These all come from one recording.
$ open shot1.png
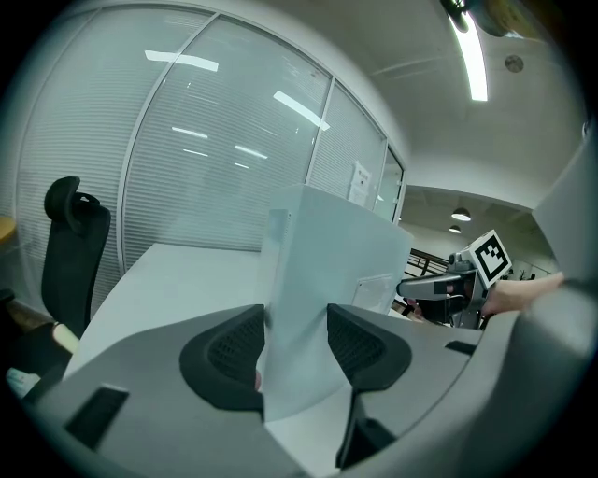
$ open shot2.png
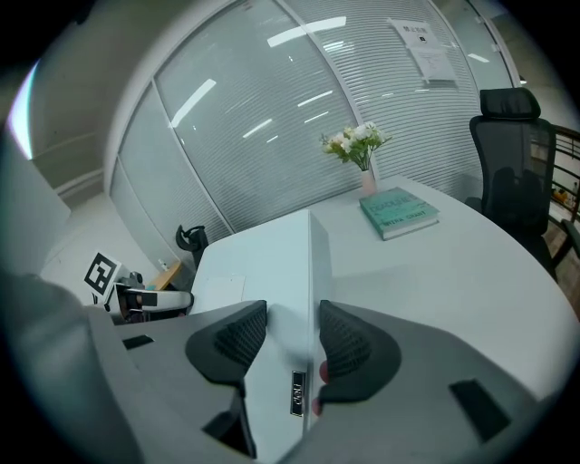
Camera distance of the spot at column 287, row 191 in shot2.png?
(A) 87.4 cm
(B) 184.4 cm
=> (A) 87.4 cm
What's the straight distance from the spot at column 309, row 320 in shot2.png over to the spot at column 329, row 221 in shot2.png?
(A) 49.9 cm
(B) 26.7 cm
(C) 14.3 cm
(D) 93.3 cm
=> (A) 49.9 cm
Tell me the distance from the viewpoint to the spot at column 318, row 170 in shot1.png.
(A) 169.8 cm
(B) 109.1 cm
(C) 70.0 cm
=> (B) 109.1 cm
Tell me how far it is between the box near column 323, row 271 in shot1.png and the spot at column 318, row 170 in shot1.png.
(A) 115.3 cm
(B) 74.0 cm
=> (A) 115.3 cm
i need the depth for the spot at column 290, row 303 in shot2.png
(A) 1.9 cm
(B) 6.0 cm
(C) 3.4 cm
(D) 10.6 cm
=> (D) 10.6 cm
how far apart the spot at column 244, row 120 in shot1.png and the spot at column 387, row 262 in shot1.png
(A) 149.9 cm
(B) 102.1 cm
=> (B) 102.1 cm
